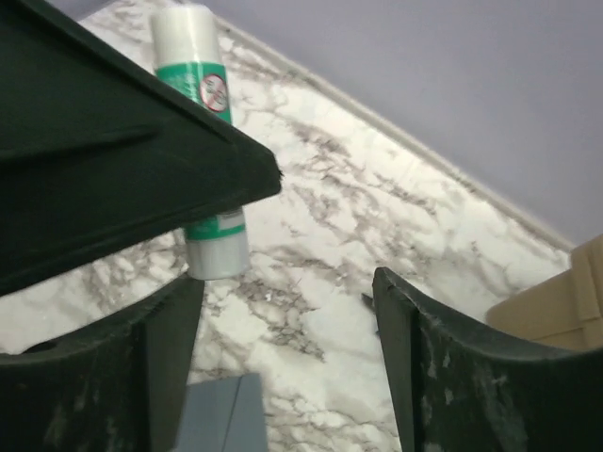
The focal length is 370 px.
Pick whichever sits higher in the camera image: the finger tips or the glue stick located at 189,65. the glue stick located at 189,65
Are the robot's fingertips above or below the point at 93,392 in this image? above
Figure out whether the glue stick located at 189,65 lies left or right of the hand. left
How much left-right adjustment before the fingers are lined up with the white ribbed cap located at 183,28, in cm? 2.5cm to the left
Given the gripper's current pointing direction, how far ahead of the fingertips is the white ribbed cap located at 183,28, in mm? 19mm
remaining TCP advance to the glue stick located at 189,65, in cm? 1.3cm
